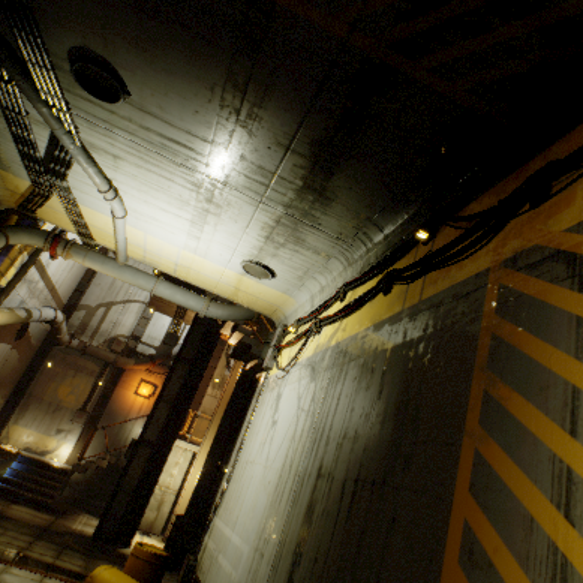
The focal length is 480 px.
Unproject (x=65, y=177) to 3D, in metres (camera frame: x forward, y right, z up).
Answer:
(9.90, -4.60, 2.39)

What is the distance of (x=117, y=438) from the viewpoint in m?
23.3

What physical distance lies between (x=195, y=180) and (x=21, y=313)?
9.27m

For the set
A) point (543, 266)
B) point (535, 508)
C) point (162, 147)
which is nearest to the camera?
point (535, 508)

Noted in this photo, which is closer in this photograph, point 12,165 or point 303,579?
point 303,579

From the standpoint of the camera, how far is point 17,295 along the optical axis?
17351 mm

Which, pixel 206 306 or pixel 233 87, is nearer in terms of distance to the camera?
pixel 233 87

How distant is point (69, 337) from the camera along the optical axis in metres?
22.4

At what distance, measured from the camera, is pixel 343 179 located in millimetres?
7021

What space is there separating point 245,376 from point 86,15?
1509 centimetres

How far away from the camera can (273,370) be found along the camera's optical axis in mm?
12422

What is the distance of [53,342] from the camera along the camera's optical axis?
2237 cm

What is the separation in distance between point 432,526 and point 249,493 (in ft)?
21.0

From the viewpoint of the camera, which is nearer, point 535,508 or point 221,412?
point 535,508

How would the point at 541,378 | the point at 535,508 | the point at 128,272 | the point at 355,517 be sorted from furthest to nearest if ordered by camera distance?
the point at 128,272, the point at 355,517, the point at 541,378, the point at 535,508

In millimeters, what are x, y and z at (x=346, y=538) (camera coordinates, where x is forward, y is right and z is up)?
(5207, 591, -2510)

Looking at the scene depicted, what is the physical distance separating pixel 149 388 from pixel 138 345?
7.24 ft

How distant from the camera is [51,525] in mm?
16132

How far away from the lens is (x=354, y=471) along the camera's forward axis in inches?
223

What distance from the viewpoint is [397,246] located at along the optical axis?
7280 millimetres

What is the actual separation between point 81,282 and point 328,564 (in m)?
22.1

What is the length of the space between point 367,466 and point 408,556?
1.33 meters

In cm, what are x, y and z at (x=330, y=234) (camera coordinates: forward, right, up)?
(866, 73, 108)
